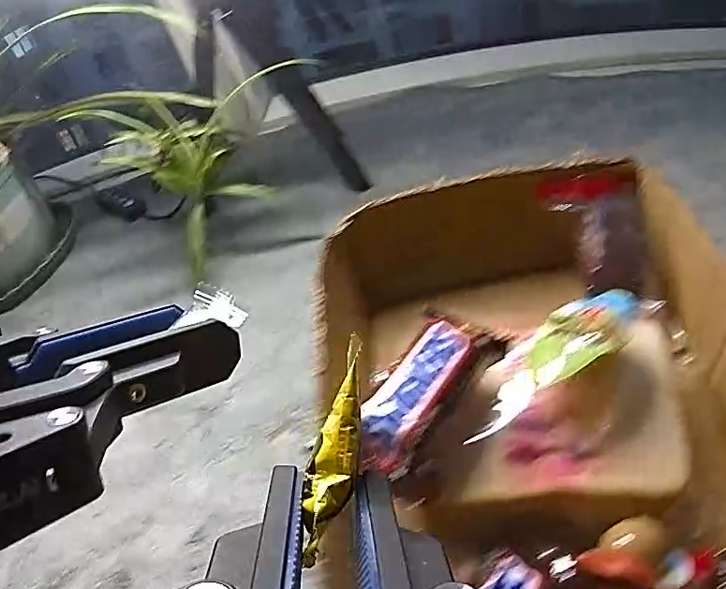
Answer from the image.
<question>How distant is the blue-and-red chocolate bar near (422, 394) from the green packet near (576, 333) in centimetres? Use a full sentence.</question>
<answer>As the crow flies, the green packet near (576, 333) to the blue-and-red chocolate bar near (422, 394) is 6.3 cm.</answer>
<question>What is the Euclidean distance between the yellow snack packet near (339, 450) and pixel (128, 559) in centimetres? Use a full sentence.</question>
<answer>The yellow snack packet near (339, 450) and pixel (128, 559) sit about 18.6 cm from each other.</answer>
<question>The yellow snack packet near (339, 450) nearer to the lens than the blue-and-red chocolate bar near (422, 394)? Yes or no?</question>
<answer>yes</answer>
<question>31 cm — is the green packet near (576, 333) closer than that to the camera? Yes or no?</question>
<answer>yes</answer>
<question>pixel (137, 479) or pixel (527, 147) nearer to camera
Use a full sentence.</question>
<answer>Out of pixel (137, 479) and pixel (527, 147), closest to the camera is pixel (137, 479).</answer>
